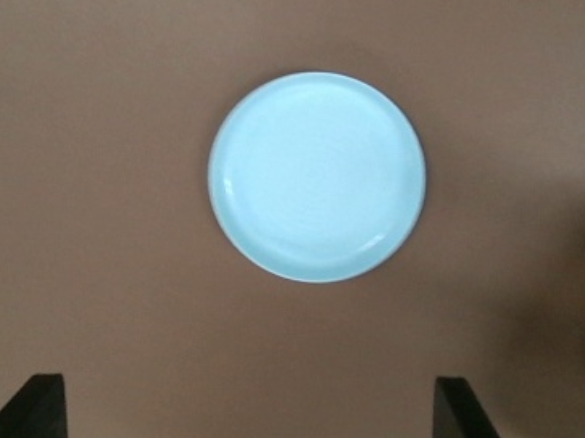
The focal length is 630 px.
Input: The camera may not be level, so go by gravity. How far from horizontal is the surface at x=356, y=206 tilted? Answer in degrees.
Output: 3 degrees
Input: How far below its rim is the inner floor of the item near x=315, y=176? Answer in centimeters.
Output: 1.1 cm
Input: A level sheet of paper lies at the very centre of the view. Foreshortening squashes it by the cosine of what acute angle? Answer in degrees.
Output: 14 degrees
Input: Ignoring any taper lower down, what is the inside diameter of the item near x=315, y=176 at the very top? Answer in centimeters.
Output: 17.3 cm
